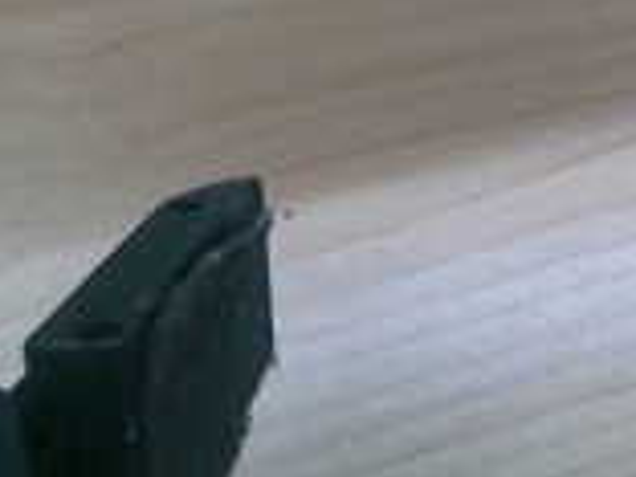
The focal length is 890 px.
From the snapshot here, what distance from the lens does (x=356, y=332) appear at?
0.549ft

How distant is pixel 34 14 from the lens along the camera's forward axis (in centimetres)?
20.5

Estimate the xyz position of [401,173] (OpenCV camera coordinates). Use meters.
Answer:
(0.018, -0.014, 0.185)

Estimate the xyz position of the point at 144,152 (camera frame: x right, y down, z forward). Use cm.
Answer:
(-3.4, -1.8, 18.7)

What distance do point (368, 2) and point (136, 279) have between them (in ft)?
0.482

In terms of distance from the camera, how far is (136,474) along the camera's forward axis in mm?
72

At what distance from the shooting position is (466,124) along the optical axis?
0.191 meters

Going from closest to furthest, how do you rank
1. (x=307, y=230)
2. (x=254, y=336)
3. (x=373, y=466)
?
(x=254, y=336) → (x=373, y=466) → (x=307, y=230)

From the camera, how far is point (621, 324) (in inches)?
6.60

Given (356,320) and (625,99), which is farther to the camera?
(625,99)

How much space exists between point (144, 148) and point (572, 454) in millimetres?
103

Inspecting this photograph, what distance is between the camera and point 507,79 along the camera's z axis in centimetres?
19.8

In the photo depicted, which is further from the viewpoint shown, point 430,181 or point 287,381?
point 430,181

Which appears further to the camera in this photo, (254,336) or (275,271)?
(275,271)

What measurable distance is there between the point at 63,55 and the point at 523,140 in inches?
3.98

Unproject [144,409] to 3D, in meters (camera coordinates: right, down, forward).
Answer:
(-0.013, 0.013, 0.071)

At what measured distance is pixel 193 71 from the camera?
0.648 feet

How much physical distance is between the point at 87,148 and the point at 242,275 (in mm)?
108

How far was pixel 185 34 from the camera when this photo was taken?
0.665 feet

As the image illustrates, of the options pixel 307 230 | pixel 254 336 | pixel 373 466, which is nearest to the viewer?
pixel 254 336

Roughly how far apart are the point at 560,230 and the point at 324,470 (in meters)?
0.068

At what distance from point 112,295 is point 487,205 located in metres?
0.118

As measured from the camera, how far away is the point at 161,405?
7.3 centimetres
